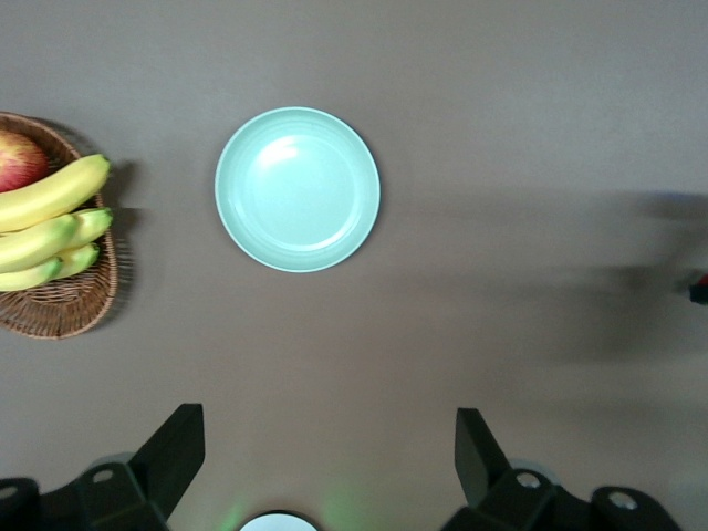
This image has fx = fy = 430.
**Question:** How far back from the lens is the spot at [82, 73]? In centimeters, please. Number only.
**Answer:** 49.9

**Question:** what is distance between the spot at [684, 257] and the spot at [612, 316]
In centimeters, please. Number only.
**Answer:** 12.3

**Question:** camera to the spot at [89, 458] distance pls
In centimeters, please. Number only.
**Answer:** 64.0

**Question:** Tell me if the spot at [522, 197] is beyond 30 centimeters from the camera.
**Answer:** Yes

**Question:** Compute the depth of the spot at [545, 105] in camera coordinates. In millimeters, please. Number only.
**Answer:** 519

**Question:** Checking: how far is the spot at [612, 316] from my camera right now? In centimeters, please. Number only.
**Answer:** 59.4

